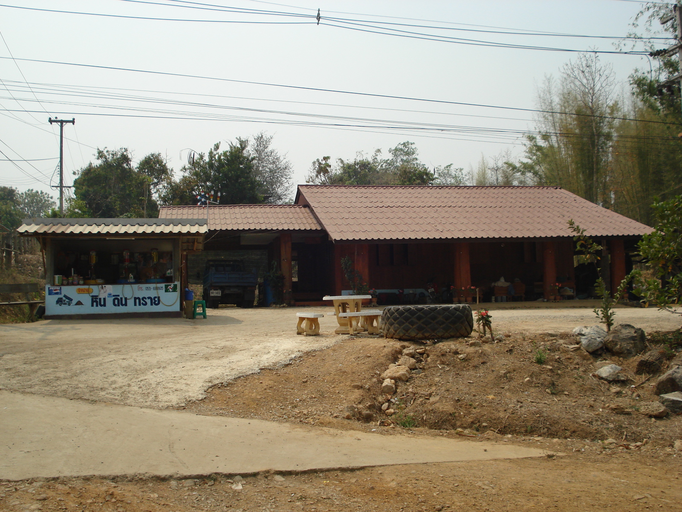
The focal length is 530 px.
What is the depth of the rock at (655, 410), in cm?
677.3
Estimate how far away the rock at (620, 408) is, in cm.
678.9
